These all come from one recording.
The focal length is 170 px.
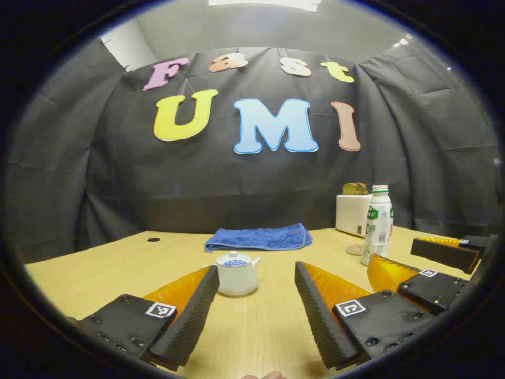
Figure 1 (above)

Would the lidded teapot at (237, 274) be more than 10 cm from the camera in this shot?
Yes
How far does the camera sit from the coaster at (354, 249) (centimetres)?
~40.7 cm
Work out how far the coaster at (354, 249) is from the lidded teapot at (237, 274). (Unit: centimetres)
~37.1 cm
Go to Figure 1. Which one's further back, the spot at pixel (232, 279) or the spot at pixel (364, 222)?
The spot at pixel (364, 222)
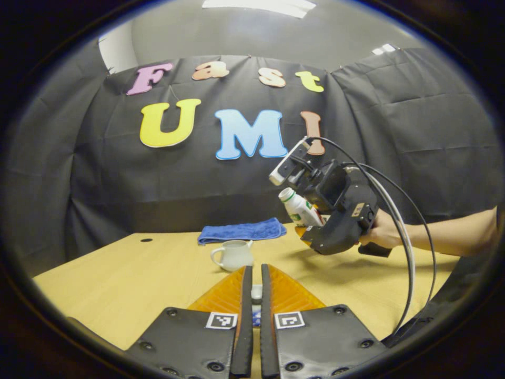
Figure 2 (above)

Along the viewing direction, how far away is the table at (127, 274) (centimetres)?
~28.4 cm
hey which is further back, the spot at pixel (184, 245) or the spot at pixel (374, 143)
The spot at pixel (374, 143)
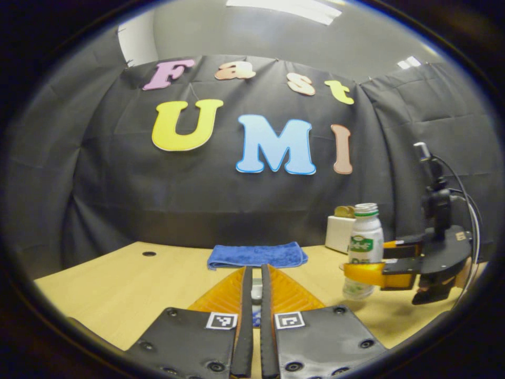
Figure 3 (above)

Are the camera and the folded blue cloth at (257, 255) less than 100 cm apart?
Yes
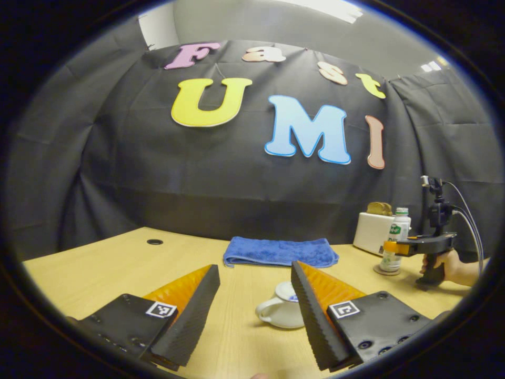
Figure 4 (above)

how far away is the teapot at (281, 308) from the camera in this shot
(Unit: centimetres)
~16.9 cm
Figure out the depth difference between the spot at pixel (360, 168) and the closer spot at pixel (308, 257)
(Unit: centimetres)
~21.4 cm
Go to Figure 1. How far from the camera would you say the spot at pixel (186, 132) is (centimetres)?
~72.1 cm
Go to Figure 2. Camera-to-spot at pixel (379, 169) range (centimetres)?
~75.7 cm
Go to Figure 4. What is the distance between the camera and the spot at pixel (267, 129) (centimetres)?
~64.0 cm
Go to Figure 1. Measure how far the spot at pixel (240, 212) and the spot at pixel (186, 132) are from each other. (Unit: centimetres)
~50.0 cm
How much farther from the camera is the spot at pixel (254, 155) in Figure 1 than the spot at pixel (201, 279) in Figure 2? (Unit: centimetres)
41.5 cm
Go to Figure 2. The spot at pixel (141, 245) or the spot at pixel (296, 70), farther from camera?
The spot at pixel (296, 70)
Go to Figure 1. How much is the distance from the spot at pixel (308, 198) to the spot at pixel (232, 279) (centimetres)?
~56.2 cm
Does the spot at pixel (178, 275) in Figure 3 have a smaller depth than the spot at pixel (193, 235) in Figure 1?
Yes
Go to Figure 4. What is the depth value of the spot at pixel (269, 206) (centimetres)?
~63.0 cm
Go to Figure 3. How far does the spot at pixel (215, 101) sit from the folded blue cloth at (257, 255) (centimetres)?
~84.7 cm
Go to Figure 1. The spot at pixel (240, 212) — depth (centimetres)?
~71.9 cm
